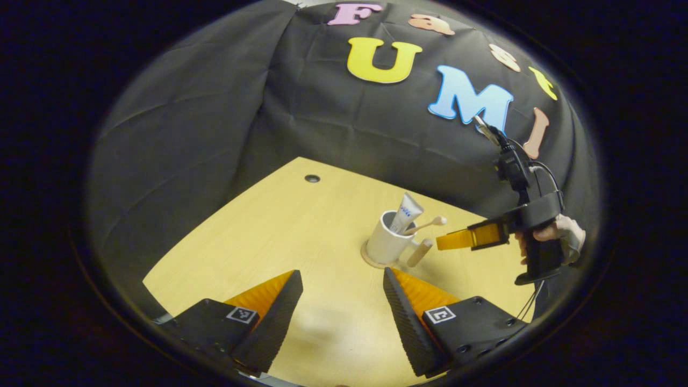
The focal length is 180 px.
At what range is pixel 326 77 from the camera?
2.279 ft

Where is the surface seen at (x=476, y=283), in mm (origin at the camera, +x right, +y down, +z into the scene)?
(399, 299, 338)

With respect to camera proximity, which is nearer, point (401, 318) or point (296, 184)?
point (401, 318)

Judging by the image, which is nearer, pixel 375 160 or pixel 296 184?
pixel 296 184

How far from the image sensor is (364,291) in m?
0.32

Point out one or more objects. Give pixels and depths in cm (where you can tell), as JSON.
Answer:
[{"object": "toothbrush", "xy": [436, 221]}, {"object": "toothpaste tube", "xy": [407, 213], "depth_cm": 29.2}, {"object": "white cup", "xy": [385, 245], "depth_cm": 34.0}, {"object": "light wooden desktop", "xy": [280, 237], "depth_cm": 40.0}, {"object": "wooden handle", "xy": [420, 253], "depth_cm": 31.7}, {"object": "round coaster", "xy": [370, 261], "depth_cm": 38.7}]

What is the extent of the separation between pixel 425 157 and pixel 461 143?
21.1 cm

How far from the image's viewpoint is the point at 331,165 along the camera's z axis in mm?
817

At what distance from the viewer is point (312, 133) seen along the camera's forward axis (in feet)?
2.81

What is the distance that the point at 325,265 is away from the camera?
36.0 centimetres

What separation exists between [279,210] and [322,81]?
0.78 metres

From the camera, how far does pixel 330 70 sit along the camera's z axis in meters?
0.67

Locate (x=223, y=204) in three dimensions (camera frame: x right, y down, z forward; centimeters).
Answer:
(-72.0, 5.3, 83.3)

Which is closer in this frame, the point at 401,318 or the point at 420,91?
the point at 401,318

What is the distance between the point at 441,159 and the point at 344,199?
53.0 centimetres

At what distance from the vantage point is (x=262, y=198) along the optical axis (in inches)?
20.12

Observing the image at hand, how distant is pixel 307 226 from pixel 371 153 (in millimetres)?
545

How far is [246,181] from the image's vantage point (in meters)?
0.96
